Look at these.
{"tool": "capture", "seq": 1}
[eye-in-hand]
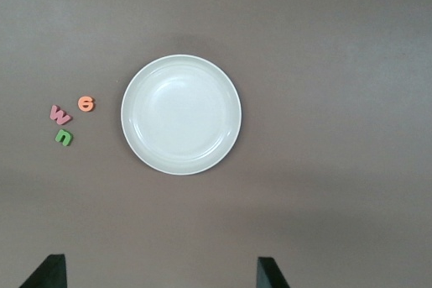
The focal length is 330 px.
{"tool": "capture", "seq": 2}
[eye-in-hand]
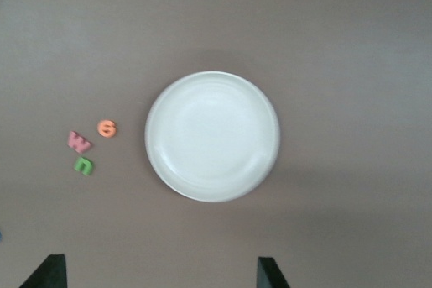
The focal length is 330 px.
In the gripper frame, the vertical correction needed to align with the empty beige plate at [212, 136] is 3.4 cm up.
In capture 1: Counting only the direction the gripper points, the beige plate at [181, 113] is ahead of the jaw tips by 40.3 cm.
